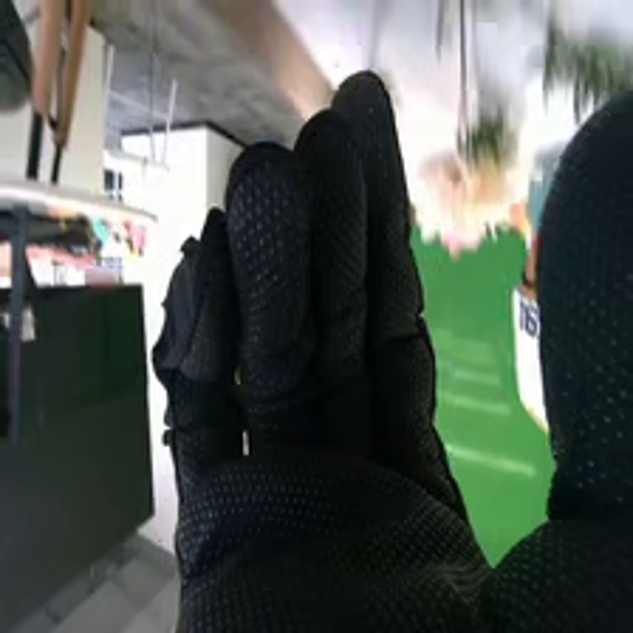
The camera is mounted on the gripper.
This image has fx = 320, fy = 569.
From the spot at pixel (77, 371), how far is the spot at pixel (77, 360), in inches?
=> It's about 0.5 inches.
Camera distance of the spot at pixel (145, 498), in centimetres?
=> I'd estimate 76.3 centimetres.
